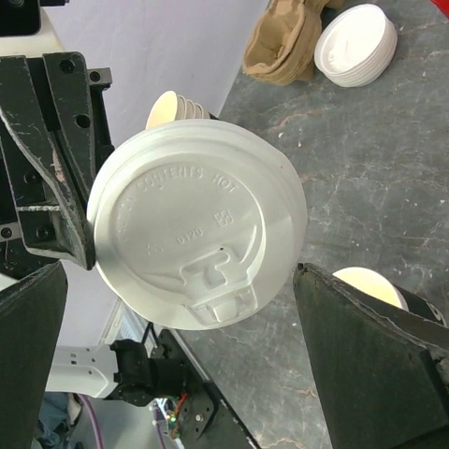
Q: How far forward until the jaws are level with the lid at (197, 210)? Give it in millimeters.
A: 19
